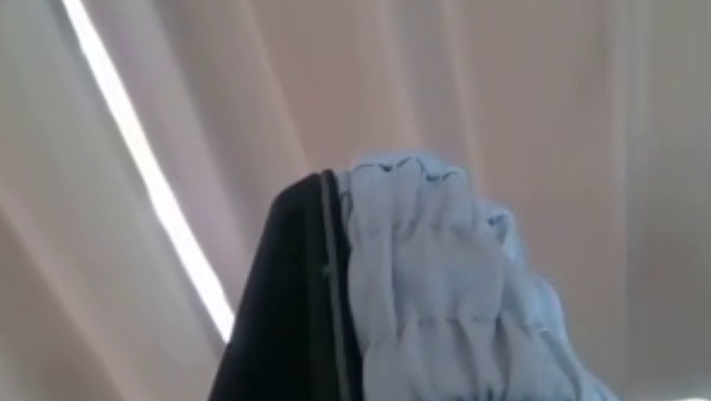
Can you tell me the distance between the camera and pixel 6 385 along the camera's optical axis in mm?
641

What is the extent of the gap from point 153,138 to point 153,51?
0.07 meters

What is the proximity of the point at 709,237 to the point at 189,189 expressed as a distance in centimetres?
62.8

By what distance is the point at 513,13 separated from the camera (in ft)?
2.13

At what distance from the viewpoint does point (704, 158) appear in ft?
2.76

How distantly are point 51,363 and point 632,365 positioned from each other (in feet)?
2.36

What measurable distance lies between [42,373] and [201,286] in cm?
16.8

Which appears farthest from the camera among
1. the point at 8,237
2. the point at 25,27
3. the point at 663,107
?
the point at 663,107

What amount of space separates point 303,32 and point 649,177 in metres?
0.42

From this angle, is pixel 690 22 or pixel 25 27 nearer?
pixel 25 27

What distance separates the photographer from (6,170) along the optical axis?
0.55 m

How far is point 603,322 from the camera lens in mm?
915

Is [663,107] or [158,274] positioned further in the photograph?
[663,107]

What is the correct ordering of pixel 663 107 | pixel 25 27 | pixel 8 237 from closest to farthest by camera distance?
pixel 25 27, pixel 8 237, pixel 663 107

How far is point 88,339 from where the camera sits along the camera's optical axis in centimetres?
67.6

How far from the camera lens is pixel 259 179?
62.9 cm

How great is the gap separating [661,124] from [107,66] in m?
0.54

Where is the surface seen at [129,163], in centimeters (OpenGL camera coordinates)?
(-16.0, 2.7, -54.8)

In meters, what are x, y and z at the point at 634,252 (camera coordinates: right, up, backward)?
(0.297, -0.055, -0.877)

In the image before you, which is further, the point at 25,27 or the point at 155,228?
the point at 155,228

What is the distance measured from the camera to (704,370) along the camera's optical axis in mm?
1097

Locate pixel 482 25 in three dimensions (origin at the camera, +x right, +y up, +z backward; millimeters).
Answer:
(99, 141, -649)

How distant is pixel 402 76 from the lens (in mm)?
601
